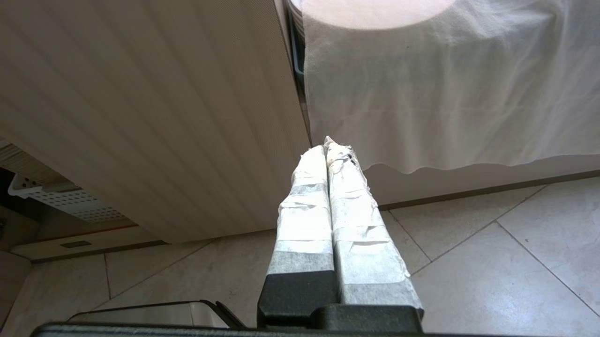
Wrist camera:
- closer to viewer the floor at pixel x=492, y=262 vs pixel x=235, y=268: The floor at pixel x=492, y=262
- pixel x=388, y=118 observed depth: 44.1 cm
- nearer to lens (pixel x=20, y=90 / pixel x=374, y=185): Pixel x=20, y=90
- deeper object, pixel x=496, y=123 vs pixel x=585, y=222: Pixel x=585, y=222
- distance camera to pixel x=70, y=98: 35.2 cm
